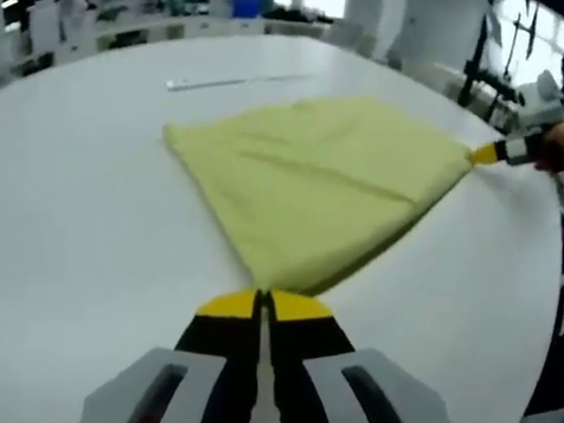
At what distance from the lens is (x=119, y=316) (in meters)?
0.11

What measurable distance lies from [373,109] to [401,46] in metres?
4.50

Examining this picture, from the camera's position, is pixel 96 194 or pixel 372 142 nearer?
pixel 96 194

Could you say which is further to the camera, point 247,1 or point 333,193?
point 247,1

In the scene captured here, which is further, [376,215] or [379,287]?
[376,215]

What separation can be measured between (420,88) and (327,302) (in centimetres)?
70.8

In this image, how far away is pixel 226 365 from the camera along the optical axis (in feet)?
0.20

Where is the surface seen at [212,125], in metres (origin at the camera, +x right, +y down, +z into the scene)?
(-0.074, -0.093, 0.254)

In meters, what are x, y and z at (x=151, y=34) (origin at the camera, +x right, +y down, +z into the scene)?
(-2.088, -2.826, 2.931)

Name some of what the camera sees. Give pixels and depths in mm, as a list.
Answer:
- pale yellow garment [328, 181]: 200 mm
- white table [50, 215]: 140 mm

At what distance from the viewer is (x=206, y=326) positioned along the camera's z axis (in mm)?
82

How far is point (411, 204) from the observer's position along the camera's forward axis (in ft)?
0.64

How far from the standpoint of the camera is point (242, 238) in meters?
0.15

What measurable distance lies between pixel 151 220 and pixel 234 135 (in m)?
0.12

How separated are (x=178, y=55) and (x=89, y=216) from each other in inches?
21.84

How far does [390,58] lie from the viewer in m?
2.99

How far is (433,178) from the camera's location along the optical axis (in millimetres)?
232

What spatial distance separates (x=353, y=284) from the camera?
5.74 inches
